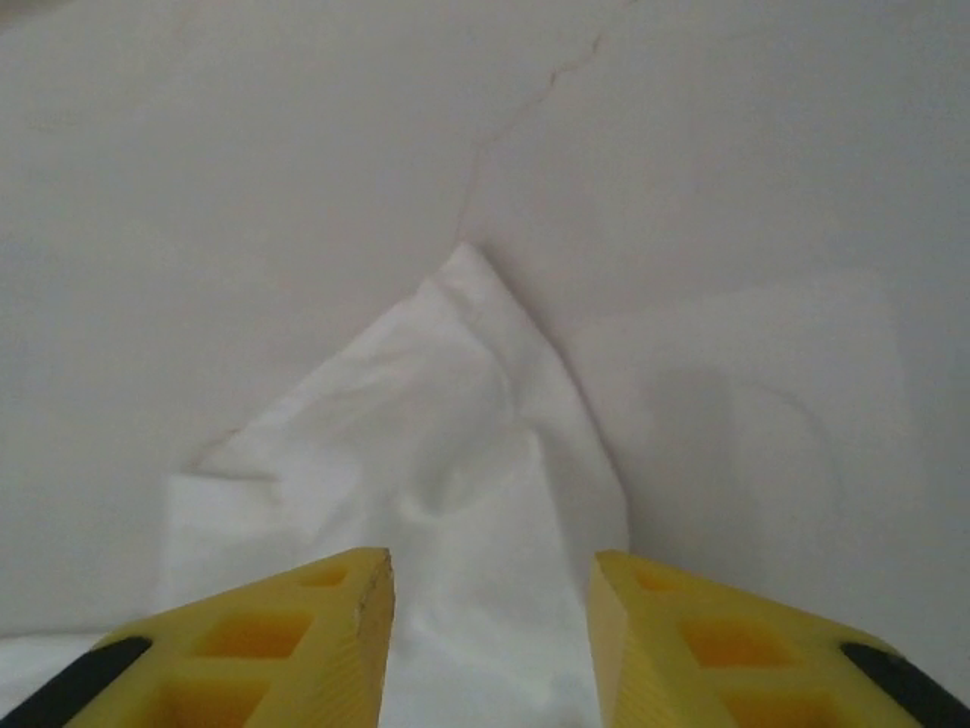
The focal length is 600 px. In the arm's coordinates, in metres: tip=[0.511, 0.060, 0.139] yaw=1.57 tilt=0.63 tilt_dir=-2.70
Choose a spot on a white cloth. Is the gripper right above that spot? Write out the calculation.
White cloth: at (440, 443)
Going straight down, the gripper lands at: (589, 495)
Offset right in the image ≈ -0.053 m
Offset up in the image ≈ 0.017 m
Image right, in the arm's axes = (cos(yaw), sin(yaw)) = (cos(1.57), sin(1.57)) = (0.001, 1.000)
Image up, in the arm's axes = (-sin(yaw), cos(yaw)) = (-1.000, 0.001)
Move = offset right × image right + offset up × image up = -0.053 × (0.001, 1.000) + 0.017 × (-1.000, 0.001) = (-0.017, -0.053) m
Target = tip + move = (0.511, 0.060) + (-0.017, -0.053) = (0.494, 0.007) m
Distance to move = √((-0.017)² + (-0.053)²) = 0.056 m
Lined up (within 0.02 m)? 0.056 ≥ 0.02, so no
